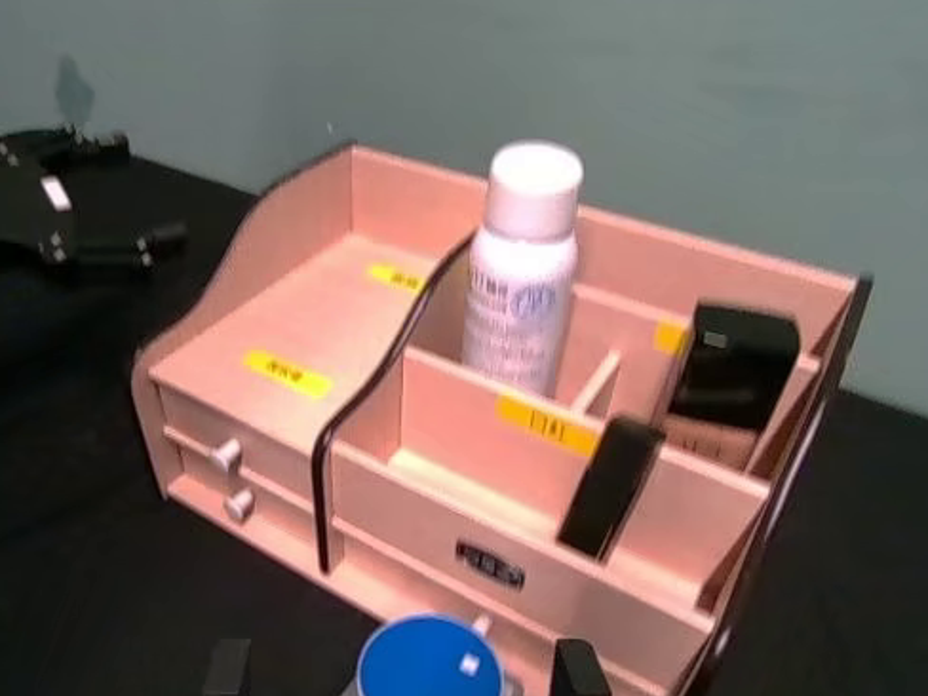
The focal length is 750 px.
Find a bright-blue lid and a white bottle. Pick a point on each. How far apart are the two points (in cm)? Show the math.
Bright-blue lid: at (430, 677), depth ≈ 27.2 cm
White bottle: at (522, 255), depth ≈ 29.0 cm
Offset across the image ≈ 16.2 cm
Depth offset = 29.0 - 27.2 = 1.8 cm
Straight-line distance = sqrt(offset across the image^2 + depth offset^2) = sqrt(16.2^2 + 1.8^2) = 16.3 cm
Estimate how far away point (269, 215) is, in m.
0.394
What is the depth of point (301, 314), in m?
0.398
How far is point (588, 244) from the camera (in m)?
0.378
